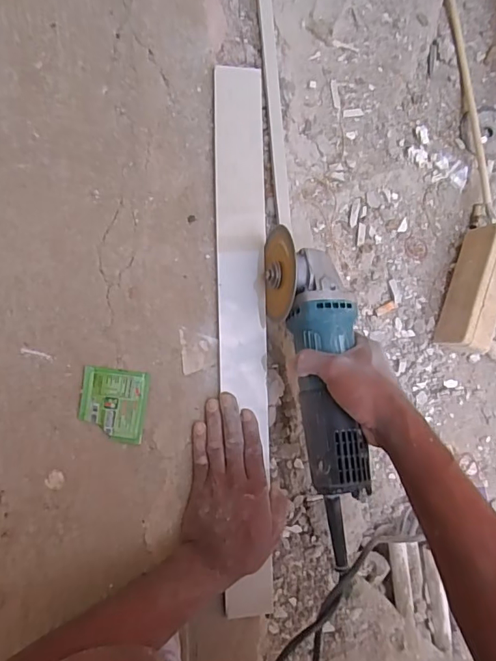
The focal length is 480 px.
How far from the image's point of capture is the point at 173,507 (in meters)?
0.51

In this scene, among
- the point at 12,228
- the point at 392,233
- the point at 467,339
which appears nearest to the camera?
the point at 12,228

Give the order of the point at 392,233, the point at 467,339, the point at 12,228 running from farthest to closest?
the point at 392,233 > the point at 467,339 > the point at 12,228

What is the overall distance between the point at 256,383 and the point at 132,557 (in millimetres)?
225

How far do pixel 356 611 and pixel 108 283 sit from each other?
0.45 metres

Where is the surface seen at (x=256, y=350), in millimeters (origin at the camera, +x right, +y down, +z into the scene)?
(10, 22, 523)

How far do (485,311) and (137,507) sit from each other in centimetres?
45.4

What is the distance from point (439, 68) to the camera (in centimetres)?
64.9

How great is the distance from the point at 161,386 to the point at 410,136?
1.509ft

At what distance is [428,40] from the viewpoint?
2.111ft

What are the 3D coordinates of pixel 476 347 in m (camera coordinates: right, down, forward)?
(0.269, 0.020, 0.560)

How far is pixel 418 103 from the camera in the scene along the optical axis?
0.64m

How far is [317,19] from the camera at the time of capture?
0.62 metres

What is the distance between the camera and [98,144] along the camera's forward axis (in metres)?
0.53

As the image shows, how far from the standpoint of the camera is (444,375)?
2.030ft

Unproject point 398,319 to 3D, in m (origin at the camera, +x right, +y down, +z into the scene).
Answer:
(0.195, -0.015, 0.616)

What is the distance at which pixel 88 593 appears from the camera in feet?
1.64

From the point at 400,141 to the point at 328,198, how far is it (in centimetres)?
13.5

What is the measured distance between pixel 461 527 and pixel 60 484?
38.4 centimetres

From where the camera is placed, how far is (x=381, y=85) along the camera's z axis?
63.5cm

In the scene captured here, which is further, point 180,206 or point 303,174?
point 303,174

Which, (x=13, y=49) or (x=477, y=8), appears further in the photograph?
(x=477, y=8)
